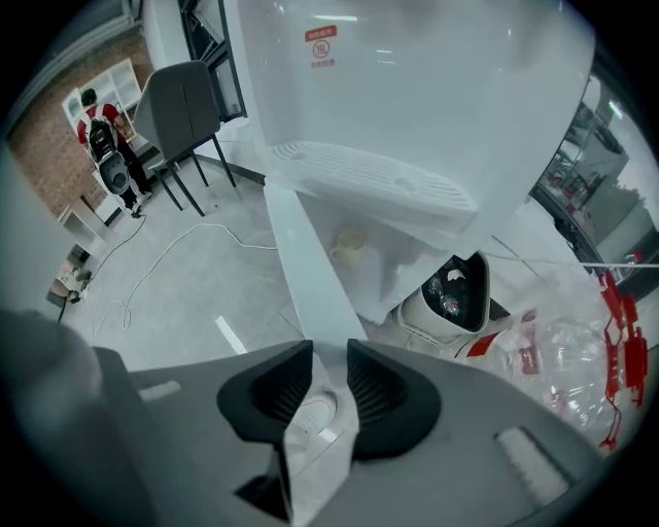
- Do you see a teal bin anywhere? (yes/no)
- no
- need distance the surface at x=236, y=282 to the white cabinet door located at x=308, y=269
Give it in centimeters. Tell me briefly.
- 57.1 centimeters
